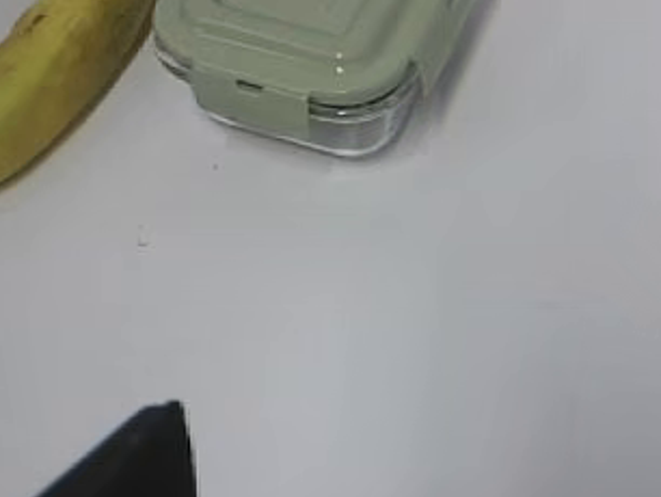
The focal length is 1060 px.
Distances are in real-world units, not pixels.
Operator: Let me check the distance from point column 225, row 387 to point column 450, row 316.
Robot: 8.3 cm.
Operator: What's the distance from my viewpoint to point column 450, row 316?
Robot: 38.3 cm.
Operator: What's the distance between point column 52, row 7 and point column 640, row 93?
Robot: 23.8 cm.
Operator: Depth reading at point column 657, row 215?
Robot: 39.9 cm.
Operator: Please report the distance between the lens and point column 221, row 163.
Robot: 43.4 cm.
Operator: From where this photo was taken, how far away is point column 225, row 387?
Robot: 37.7 cm.
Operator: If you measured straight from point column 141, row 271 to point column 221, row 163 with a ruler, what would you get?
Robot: 5.6 cm.
